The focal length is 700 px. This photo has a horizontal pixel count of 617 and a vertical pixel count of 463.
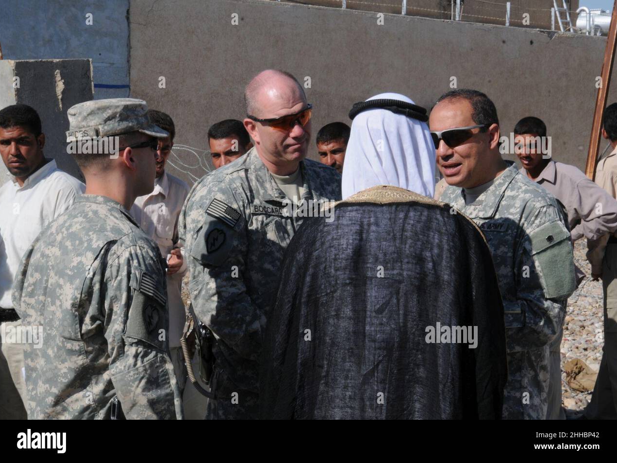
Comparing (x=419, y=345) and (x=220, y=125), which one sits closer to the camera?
(x=419, y=345)

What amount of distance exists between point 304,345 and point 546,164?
11.7ft

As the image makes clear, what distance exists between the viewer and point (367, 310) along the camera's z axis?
2.06 metres

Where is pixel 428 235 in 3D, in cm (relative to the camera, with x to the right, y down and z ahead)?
(36, 1, 209)

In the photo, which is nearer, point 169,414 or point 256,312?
point 169,414

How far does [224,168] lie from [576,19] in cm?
1720

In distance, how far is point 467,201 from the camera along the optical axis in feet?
10.0

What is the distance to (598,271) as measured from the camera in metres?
5.39

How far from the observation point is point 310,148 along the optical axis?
41.3ft

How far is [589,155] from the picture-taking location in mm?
6868

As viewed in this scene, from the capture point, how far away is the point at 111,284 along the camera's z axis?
7.39 ft

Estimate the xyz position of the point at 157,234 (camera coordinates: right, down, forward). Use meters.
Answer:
(-0.99, 0.02, 4.59)

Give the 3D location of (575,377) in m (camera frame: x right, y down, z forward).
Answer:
(2.43, 1.33, 6.40)

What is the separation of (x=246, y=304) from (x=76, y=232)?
859mm

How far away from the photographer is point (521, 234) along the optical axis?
2.80m

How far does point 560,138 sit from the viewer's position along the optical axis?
50.8 ft

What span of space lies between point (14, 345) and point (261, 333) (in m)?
1.75

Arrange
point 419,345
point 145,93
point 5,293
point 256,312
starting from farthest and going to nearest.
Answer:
point 145,93
point 5,293
point 256,312
point 419,345

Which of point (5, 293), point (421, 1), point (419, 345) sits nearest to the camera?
point (419, 345)

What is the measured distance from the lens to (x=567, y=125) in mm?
15510

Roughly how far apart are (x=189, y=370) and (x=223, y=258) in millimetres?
693

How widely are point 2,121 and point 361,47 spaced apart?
9.73 metres

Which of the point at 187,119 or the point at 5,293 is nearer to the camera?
the point at 5,293
